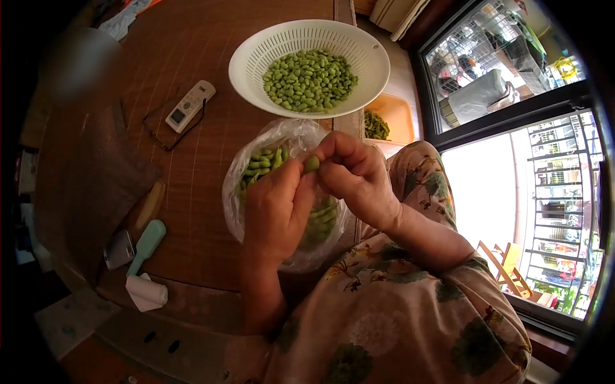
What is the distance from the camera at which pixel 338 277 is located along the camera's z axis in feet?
1.030

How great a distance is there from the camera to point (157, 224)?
299 millimetres

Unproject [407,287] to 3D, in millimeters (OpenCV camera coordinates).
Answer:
(120, 106, 213)

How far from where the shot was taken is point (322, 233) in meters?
0.341

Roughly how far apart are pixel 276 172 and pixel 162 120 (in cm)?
36.8

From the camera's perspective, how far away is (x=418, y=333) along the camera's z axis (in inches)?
6.19

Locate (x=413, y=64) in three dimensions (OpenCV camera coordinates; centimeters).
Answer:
(68.2, -95.1, 94.9)

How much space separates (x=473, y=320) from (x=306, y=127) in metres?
0.364

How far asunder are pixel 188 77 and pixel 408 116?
81.1cm

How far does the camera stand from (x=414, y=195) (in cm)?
47.1

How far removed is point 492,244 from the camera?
124.1cm

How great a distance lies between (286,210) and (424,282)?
0.199 m

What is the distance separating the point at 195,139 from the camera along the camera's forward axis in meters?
0.330

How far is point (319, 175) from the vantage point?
0.659 ft

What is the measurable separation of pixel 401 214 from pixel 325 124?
0.240 m

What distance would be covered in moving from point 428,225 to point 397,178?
0.351 meters

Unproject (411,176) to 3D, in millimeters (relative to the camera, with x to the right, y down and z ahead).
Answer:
(259, -74, 474)

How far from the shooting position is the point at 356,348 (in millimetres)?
179
